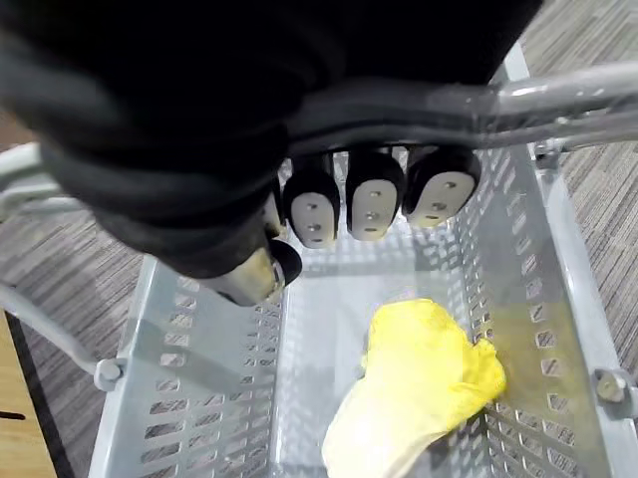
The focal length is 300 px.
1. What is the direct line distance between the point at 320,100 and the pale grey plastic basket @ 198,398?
It comes to 0.212m.
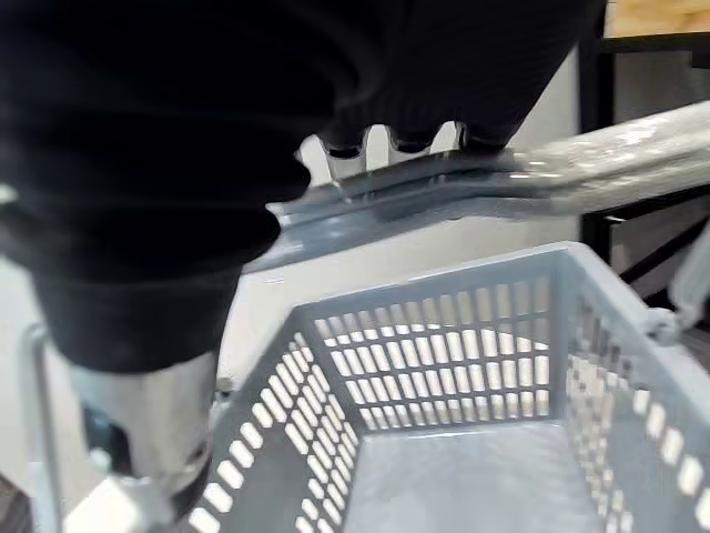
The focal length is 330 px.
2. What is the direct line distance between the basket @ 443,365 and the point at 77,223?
It comes to 0.306m.
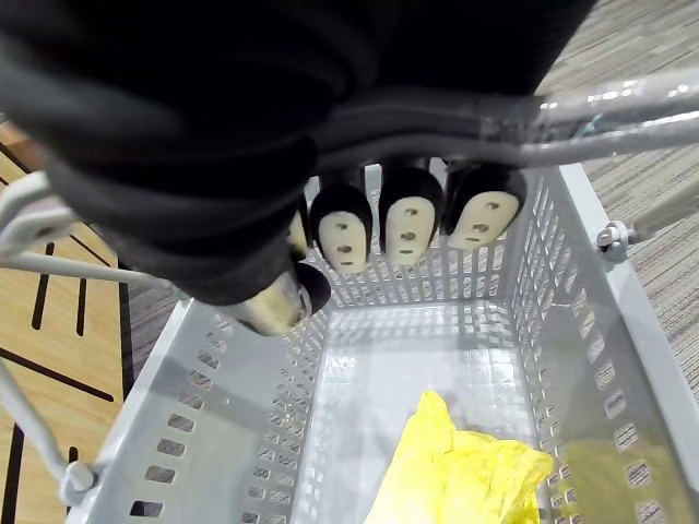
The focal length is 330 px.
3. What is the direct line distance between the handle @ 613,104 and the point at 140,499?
It comes to 0.250m.
